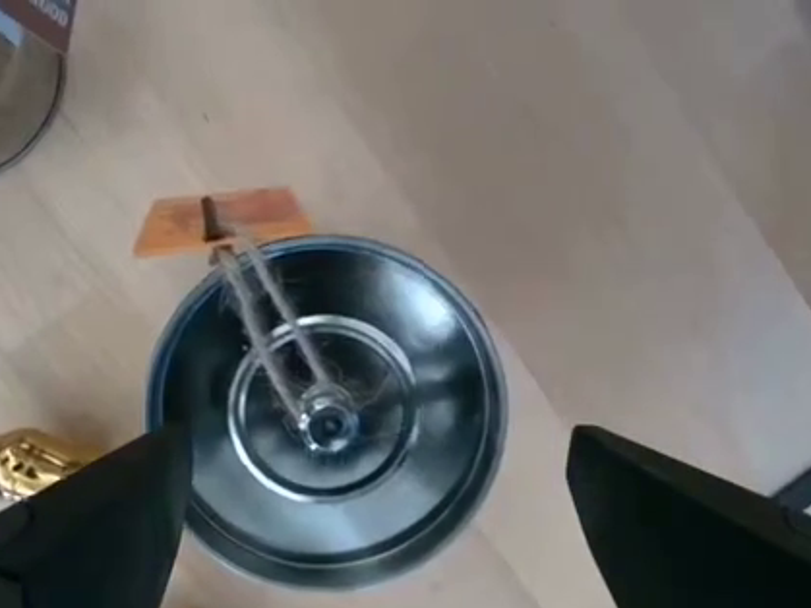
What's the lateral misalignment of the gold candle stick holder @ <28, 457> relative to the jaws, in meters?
0.104 meters left.
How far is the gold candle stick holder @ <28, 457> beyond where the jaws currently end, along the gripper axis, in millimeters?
74 millimeters.
